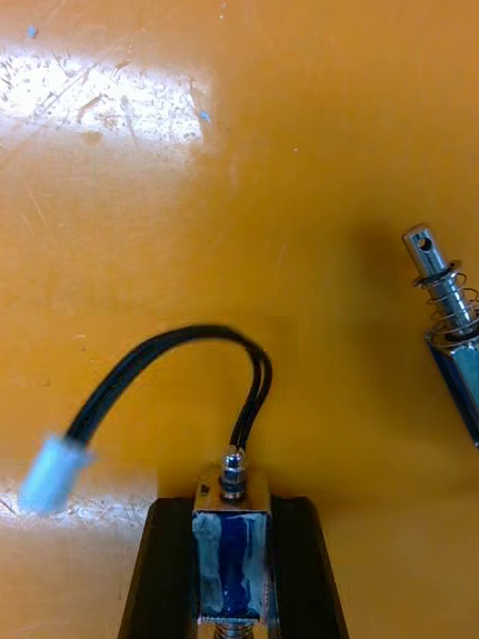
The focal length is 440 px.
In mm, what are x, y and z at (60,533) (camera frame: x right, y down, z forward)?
(-44, 52, 107)

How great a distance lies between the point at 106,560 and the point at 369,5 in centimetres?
13.4

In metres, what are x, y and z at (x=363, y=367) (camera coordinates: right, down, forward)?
(0.027, 0.010, 0.096)

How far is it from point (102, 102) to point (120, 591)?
0.114 metres

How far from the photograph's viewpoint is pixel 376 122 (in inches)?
3.25

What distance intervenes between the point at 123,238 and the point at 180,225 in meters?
0.012

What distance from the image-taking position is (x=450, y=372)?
0.283 feet

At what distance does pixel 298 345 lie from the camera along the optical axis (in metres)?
0.094

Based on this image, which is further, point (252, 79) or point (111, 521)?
point (111, 521)

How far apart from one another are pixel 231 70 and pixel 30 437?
8.9cm

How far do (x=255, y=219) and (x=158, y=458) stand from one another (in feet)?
0.191

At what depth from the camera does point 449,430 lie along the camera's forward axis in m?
0.100

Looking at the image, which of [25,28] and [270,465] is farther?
[270,465]

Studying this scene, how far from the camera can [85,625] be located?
114mm

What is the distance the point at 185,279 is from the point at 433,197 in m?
0.053

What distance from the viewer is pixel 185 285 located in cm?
9.0

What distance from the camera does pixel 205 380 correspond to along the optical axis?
96mm

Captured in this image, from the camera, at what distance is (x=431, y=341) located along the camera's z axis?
0.286 feet

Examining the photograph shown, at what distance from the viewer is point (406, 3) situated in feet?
0.254

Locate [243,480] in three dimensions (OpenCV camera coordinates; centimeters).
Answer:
(0.1, 3.5, 9.6)
